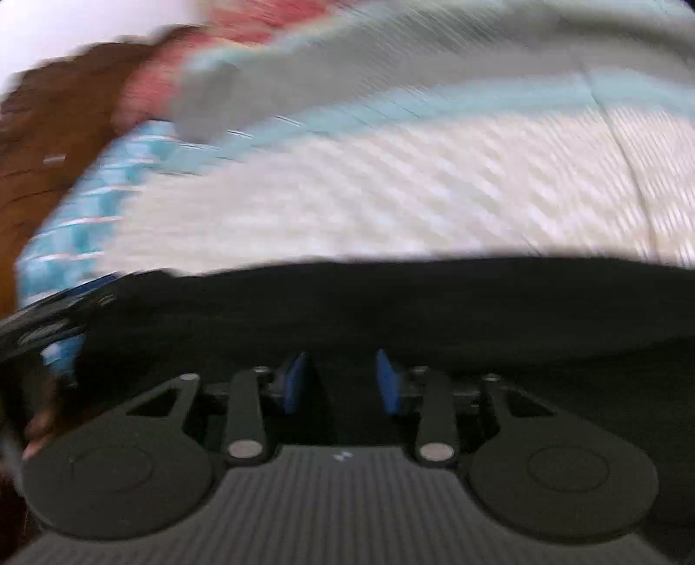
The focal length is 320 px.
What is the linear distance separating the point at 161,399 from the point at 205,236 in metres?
0.349

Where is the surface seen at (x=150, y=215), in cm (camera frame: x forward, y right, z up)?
(56.3, -37.2, 12.7)

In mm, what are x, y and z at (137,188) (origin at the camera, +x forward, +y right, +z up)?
(599, -441, 200)

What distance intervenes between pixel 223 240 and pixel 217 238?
0.048ft

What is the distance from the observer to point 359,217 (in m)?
0.287

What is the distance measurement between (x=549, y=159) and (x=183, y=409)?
0.320 meters

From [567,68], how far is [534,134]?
0.697 ft

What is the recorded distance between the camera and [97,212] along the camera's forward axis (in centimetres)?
53.7

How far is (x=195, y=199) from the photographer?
1.650 feet

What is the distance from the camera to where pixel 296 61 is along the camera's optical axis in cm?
55.5

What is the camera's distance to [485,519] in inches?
1.41

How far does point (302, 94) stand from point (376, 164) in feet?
1.046

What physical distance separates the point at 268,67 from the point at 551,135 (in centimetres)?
58.8

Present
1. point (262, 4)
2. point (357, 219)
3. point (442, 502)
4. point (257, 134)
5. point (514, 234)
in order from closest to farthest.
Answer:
point (442, 502)
point (514, 234)
point (357, 219)
point (257, 134)
point (262, 4)

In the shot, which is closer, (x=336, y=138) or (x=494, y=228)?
(x=494, y=228)

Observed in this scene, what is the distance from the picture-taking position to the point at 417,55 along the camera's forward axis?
0.429 meters

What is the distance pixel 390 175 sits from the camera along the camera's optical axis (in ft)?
1.020

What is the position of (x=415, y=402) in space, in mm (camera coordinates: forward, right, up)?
(83, 21, -34)

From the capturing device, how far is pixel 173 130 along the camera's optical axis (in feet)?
2.238

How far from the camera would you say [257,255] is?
12.30 inches

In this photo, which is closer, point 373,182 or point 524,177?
point 524,177

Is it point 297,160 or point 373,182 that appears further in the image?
point 297,160

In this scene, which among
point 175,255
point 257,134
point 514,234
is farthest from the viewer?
point 257,134
